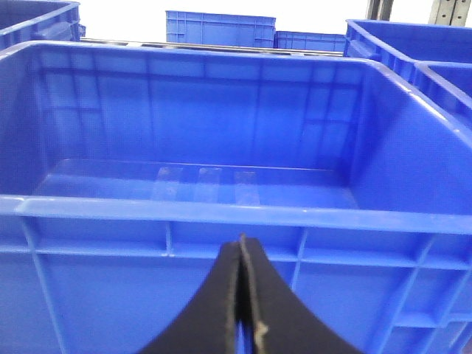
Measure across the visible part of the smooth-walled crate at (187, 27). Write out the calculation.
Actual size ≈ 34.7 cm
Edge pixels: (166, 26), (274, 33)
Apparent size = √((274 - 166)² + (33 - 26)²) = 108 px
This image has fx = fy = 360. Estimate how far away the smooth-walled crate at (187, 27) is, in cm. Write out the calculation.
Distance from the camera = focal length × actual size / apparent size = 360 × 34.7 / 108 = 115.7 cm
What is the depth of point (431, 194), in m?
0.30
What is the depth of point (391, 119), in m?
0.37
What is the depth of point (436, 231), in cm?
16.6
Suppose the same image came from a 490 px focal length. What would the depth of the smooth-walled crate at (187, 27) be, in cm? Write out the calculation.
Distance from the camera = focal length × actual size / apparent size = 490 × 34.7 / 108 = 157.4 cm
